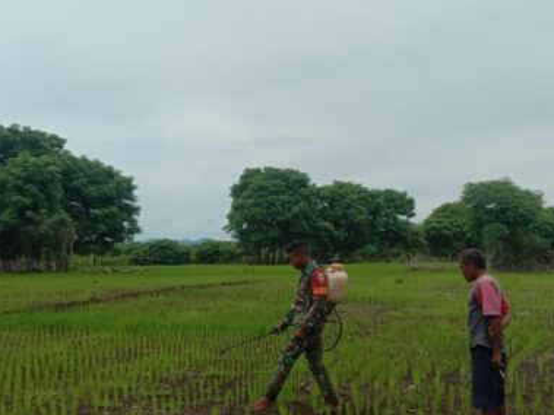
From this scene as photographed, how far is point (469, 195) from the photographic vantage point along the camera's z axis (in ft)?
156

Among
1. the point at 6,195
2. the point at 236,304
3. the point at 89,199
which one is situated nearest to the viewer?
the point at 236,304

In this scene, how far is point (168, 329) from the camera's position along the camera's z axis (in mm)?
14524

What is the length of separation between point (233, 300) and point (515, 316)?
8.72 m

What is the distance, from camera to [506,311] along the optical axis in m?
6.25

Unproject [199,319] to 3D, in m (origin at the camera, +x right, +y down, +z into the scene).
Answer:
(-1.84, 2.65, 15.74)

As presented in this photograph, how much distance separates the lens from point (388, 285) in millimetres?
28613

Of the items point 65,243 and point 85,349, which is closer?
point 85,349

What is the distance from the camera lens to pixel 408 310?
18461mm

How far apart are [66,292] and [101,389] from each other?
15.5 m

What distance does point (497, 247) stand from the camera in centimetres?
4774

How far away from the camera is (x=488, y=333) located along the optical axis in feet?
20.1

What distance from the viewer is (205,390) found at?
881 cm

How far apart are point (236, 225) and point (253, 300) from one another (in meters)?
35.7

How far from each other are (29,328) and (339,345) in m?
6.99

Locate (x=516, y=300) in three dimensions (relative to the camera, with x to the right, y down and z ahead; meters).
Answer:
(7.72, 2.99, 21.36)

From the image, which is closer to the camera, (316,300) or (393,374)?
(316,300)

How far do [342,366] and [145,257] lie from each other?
185 feet

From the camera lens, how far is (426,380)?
9.50 m

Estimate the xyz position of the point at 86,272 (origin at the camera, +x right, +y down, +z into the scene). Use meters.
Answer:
(-12.15, 4.16, 42.49)

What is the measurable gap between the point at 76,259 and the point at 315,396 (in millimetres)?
53651

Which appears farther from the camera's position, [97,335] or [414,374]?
[97,335]

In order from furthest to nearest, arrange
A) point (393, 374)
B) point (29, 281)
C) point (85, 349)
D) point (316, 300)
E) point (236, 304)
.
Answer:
point (29, 281)
point (236, 304)
point (85, 349)
point (393, 374)
point (316, 300)
